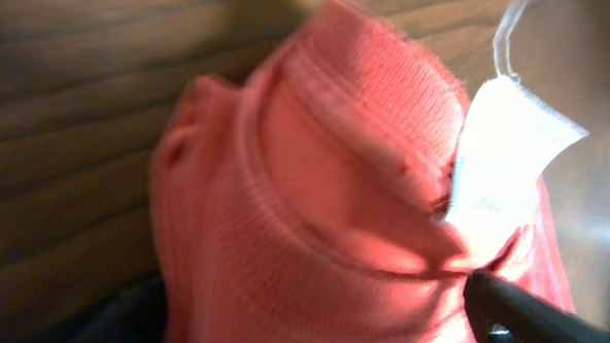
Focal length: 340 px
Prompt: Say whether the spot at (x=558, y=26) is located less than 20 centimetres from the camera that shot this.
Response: no

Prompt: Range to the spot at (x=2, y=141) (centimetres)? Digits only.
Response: 8.1

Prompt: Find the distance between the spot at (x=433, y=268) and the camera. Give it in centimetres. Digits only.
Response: 9.0

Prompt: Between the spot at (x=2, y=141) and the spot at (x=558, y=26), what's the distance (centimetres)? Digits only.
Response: 36.2

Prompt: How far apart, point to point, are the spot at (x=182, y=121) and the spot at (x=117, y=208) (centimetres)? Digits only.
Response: 3.0

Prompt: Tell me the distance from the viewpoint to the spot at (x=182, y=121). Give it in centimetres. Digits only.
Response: 10.0

